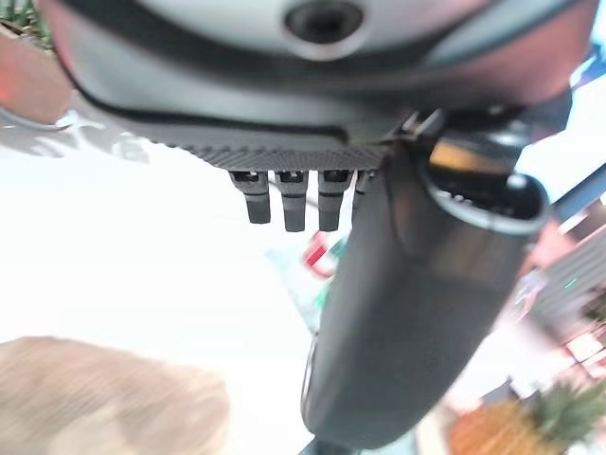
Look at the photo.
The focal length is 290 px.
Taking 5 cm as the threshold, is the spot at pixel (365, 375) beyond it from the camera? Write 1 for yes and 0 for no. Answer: 1
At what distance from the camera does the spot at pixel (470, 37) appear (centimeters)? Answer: 4.4 cm
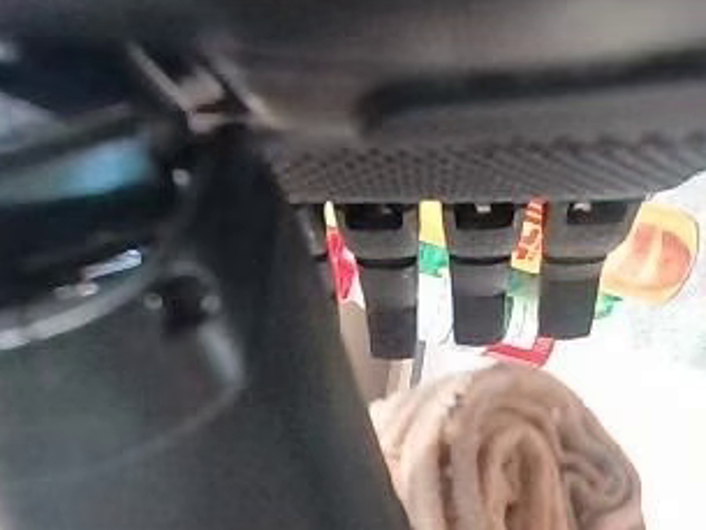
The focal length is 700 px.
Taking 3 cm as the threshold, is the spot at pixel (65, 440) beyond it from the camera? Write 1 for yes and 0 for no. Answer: 1
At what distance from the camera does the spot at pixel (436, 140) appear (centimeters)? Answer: 6.6 cm
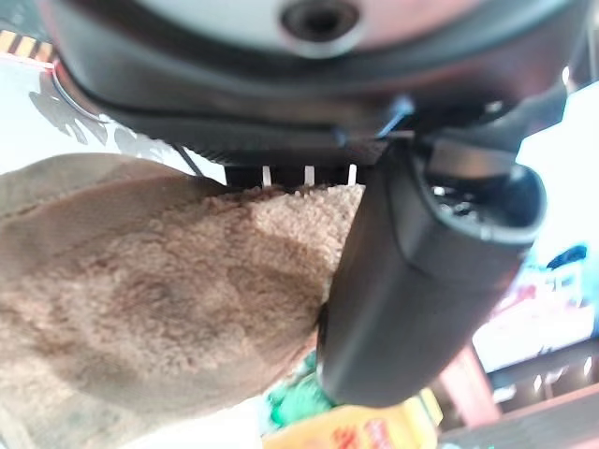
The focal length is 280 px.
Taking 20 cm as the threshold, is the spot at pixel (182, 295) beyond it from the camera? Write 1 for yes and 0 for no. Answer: 0
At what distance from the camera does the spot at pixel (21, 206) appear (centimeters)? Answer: 9.4 cm
